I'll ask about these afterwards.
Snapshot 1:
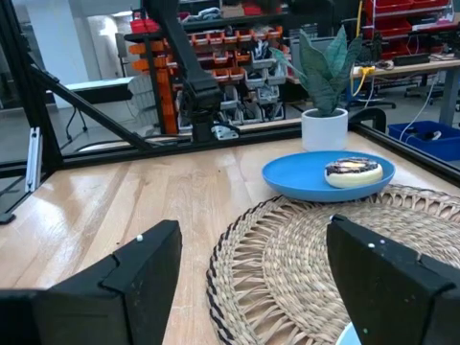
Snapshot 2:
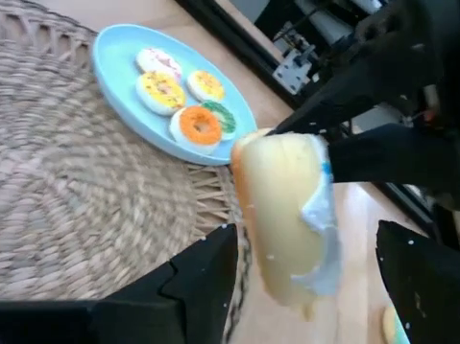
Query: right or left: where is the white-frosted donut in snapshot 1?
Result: right
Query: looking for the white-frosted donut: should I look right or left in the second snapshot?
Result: left
